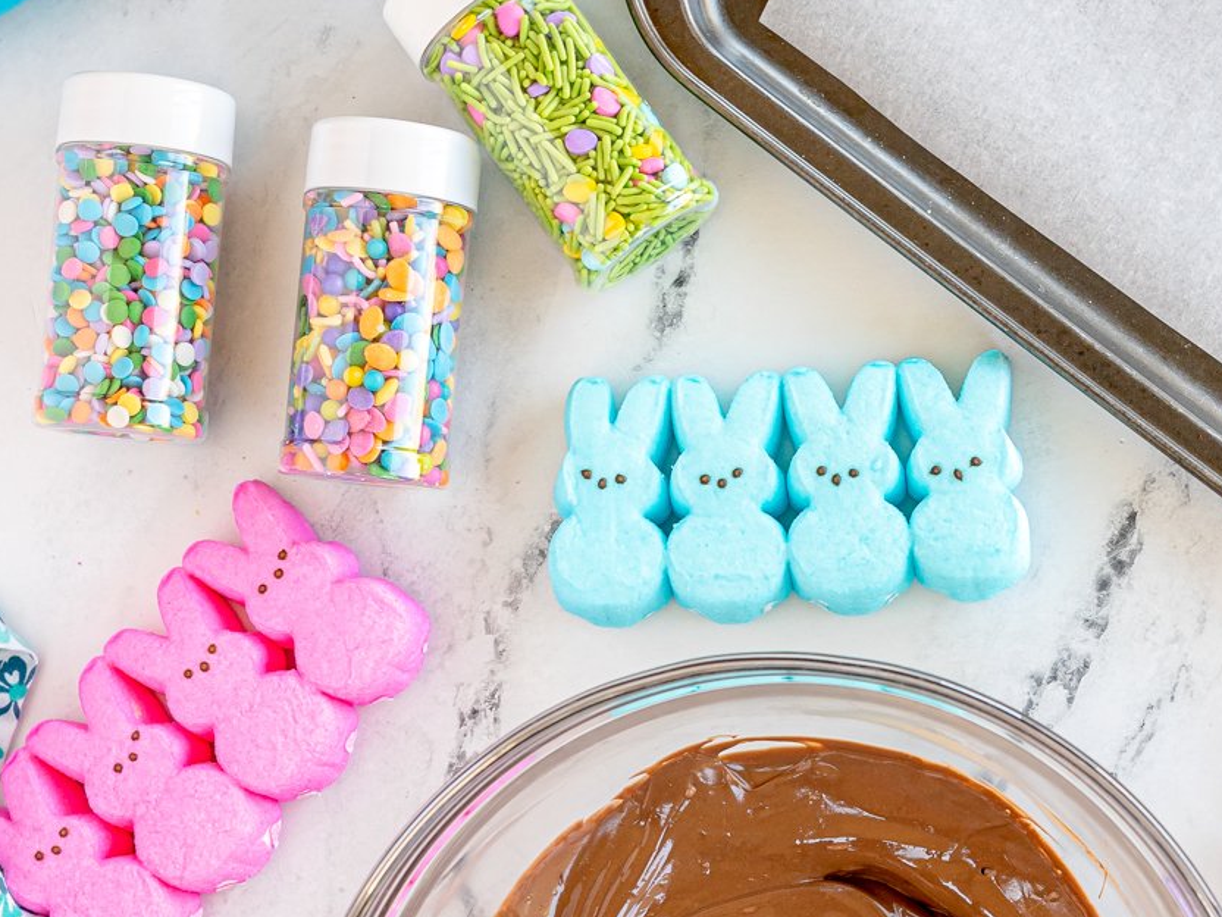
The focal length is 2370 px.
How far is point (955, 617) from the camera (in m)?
0.630
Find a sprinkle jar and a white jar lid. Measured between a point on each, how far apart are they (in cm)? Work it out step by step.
Sprinkle jar: pixel (378, 300), depth ~ 59.5 cm
White jar lid: pixel (146, 112), depth ~ 59.8 cm
Gap in the image plane ~ 7.6 cm
Depth gap = 59.8 - 59.5 = 0.3 cm
Distance = sqrt(gap in the image plane**2 + depth gap**2) = sqrt(7.6**2 + 0.3**2) = 7.6 cm
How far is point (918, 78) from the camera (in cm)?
60.9
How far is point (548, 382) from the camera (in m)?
0.634
